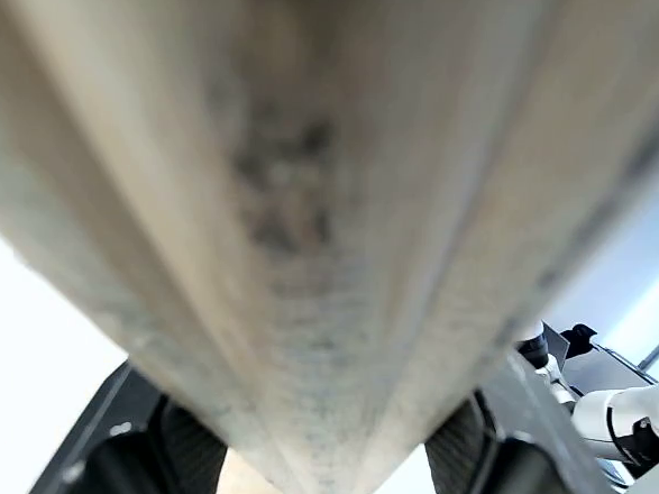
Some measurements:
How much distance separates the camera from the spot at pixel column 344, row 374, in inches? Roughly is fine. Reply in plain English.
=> The z-distance from the camera to the spot at pixel column 344, row 374 is 2 in.
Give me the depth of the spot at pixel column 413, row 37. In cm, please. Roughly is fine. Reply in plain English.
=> The range from the camera to the spot at pixel column 413, row 37 is 3 cm.
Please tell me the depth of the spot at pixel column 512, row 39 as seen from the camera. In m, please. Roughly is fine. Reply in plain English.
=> The depth of the spot at pixel column 512, row 39 is 0.03 m.
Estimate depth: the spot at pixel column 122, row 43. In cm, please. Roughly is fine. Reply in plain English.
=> Along the camera's viewing axis, the spot at pixel column 122, row 43 is 3 cm out.
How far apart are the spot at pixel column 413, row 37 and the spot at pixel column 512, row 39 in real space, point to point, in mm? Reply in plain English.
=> Measured point to point, the spot at pixel column 413, row 37 and the spot at pixel column 512, row 39 are 9 mm apart.
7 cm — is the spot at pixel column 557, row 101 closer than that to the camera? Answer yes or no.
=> yes
